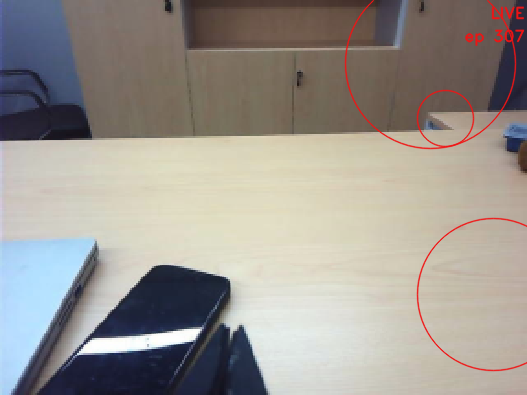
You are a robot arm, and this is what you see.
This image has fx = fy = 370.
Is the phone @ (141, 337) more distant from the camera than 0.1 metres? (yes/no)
Yes
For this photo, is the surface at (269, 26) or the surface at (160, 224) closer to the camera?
surface at (160, 224)
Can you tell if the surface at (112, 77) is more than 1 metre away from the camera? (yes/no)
Yes
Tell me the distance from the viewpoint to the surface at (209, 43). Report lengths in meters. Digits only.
2.063
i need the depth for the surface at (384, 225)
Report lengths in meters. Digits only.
0.435
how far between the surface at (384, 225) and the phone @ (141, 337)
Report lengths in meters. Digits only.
0.287
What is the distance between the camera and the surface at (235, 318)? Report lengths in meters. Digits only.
0.307
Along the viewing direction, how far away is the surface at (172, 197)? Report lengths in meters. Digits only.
0.500
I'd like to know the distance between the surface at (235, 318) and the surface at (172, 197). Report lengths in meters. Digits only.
0.239
